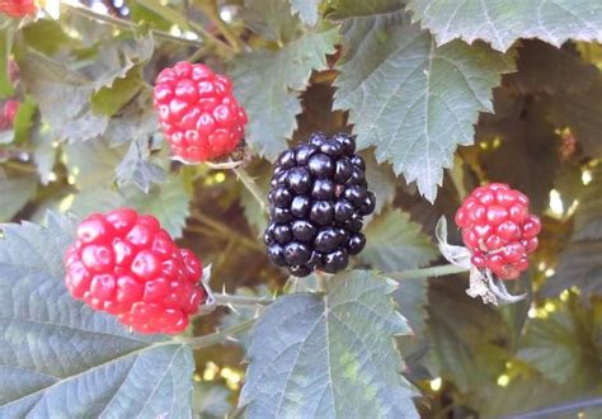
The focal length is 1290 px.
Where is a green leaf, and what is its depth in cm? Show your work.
Position in the image: (413, 93)
Endpoints: (352, 19), (456, 146)
Size in pixels = sqrt((456 - 352)^2 + (146 - 19)^2) = 164 px
Actual size ≈ 3.3 cm
Distance = focal length * actual size / size in pixels = 1290 * 3.3 / 164 = 26.0 cm
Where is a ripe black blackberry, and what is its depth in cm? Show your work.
Position in the image: (318, 206)
Endpoints: (302, 276), (334, 135)
Size in pixels = sqrt((334 - 302)^2 + (276 - 135)^2) = 145 px
Actual size ≈ 2.6 cm
Distance = focal length * actual size / size in pixels = 1290 * 2.6 / 145 = 23.1 cm
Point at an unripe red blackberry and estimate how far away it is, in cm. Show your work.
Position in the image: (133, 272)
Endpoints: (78, 236), (196, 310)
Size in pixels = sqrt((196 - 78)^2 + (310 - 236)^2) = 139 px
Actual size ≈ 2.3 cm
Distance = focal length * actual size / size in pixels = 1290 * 2.3 / 139 = 21.3 cm
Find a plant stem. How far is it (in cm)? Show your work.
Position in the image: (426, 272)
Endpoints: (385, 276), (466, 269)
Size in pixels = sqrt((466 - 385)^2 + (276 - 269)^2) = 81 px
Actual size ≈ 1.5 cm
Distance = focal length * actual size / size in pixels = 1290 * 1.5 / 81 = 23.9 cm
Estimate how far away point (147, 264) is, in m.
0.213
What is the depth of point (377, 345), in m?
0.226
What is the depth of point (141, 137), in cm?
28.2
